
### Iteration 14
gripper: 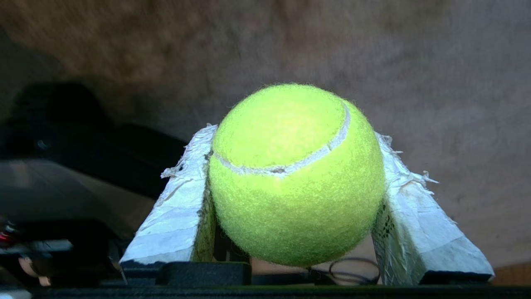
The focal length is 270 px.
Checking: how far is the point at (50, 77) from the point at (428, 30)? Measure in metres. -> 0.660m
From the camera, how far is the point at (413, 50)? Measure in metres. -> 0.463m
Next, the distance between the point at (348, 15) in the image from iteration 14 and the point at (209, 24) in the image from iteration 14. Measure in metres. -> 0.226m

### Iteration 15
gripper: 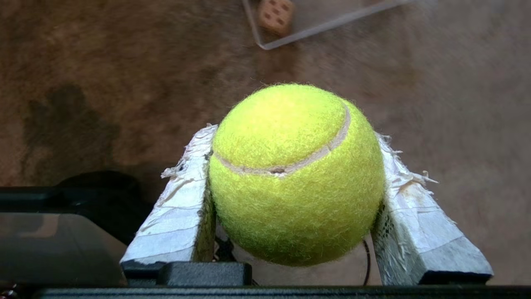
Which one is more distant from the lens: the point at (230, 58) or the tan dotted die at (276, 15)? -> the point at (230, 58)
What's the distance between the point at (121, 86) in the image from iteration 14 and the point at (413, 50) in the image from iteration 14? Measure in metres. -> 0.524m
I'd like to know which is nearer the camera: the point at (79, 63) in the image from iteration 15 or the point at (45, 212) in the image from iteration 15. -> the point at (45, 212) in the image from iteration 15

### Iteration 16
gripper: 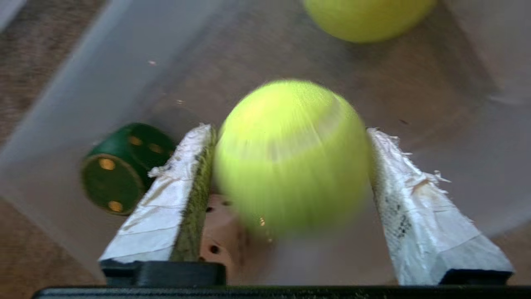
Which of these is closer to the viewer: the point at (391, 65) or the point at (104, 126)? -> the point at (391, 65)
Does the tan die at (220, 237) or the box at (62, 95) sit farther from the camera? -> the box
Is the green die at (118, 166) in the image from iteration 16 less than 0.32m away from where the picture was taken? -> yep
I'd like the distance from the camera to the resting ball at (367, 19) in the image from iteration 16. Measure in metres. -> 0.133m
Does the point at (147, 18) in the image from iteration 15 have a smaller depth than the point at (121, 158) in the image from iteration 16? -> nope
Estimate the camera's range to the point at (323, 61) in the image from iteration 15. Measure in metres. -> 0.483m
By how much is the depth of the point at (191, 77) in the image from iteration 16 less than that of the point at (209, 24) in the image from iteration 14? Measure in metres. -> 0.223m
